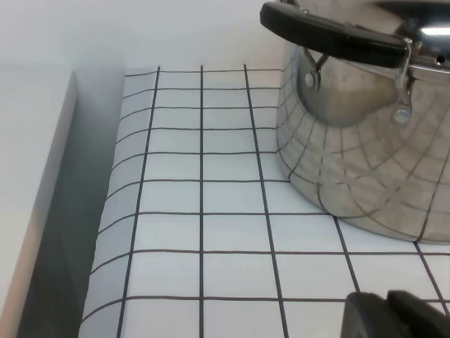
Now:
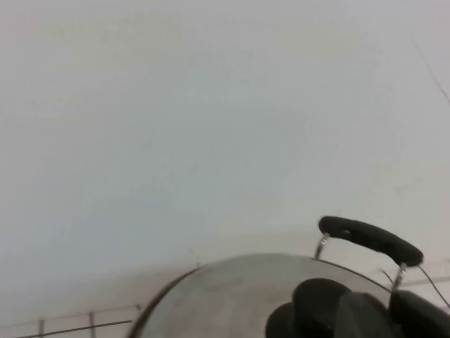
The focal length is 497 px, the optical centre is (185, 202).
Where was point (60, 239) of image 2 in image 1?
out of view
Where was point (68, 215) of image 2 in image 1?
out of view
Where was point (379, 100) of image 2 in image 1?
out of view
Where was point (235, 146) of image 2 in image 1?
out of view
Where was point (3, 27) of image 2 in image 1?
out of view
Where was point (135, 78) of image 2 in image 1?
out of view
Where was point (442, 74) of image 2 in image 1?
out of view
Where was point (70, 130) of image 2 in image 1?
out of view
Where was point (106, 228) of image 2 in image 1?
out of view
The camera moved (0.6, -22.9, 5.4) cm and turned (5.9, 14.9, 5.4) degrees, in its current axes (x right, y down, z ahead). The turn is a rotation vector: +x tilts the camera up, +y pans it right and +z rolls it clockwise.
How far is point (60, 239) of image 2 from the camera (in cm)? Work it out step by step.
Match in image 1: out of view, so can't triangulate
Depth by eye ≈ 45.8 cm
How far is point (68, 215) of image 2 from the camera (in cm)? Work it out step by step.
Match in image 1: out of view, so can't triangulate
Depth by eye ≈ 44.5 cm
